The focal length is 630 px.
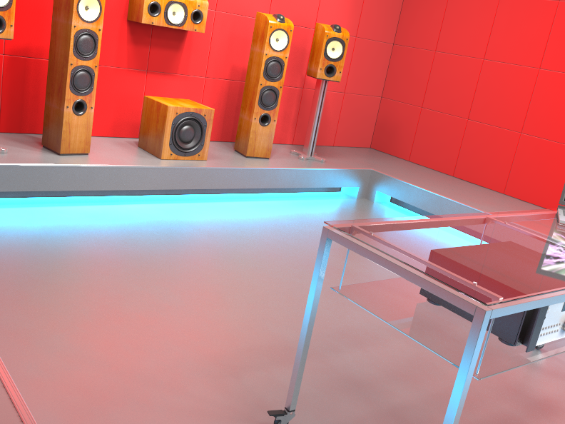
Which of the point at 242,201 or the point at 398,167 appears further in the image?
the point at 398,167

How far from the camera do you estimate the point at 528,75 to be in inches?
195

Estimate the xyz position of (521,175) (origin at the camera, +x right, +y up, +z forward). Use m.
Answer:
(1.87, 0.28, 5.04)

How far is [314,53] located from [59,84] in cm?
206

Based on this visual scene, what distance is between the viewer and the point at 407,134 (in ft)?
19.3

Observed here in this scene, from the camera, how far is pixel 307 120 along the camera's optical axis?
563 centimetres

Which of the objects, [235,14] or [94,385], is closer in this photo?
[94,385]

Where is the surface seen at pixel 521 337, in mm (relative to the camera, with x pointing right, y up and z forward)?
(635, -335, 1721)

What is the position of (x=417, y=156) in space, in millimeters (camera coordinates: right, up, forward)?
(1226, 503, 5808)

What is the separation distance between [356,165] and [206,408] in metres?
3.42

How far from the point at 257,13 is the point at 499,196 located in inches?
92.0

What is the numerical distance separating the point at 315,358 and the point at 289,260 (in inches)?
41.3

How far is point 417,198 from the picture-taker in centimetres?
482

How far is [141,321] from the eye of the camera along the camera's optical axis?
2.49 m

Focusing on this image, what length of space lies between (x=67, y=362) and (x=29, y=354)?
5.3 inches

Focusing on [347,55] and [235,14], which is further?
[347,55]

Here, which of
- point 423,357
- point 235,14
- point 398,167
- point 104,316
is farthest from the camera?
point 398,167

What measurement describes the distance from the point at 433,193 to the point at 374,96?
5.48 ft

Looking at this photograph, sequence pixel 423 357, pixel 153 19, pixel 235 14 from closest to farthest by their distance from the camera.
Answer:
pixel 423 357 → pixel 153 19 → pixel 235 14

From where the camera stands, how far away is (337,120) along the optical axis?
586 cm

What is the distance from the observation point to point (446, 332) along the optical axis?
1757 millimetres

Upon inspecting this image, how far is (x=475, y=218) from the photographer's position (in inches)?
86.5

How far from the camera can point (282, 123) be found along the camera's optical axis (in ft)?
17.9
